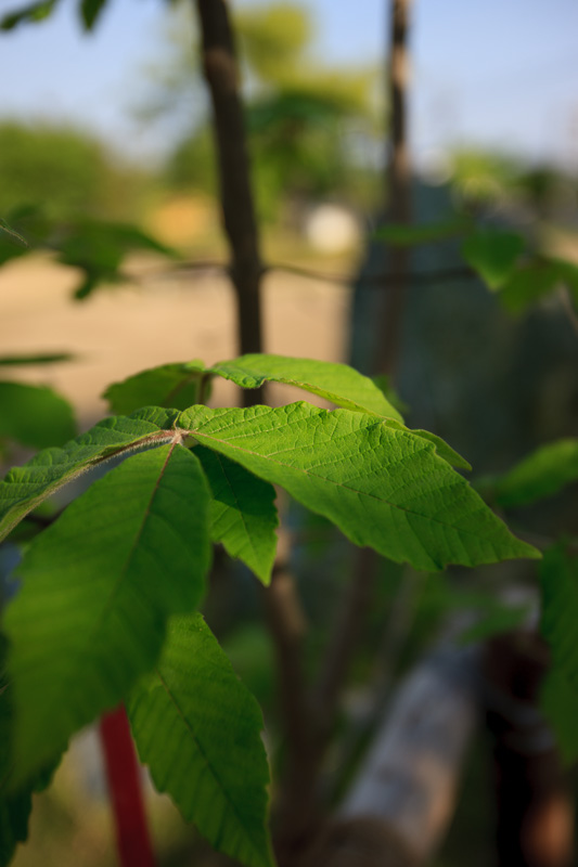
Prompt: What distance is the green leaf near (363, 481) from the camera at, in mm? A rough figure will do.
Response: 251

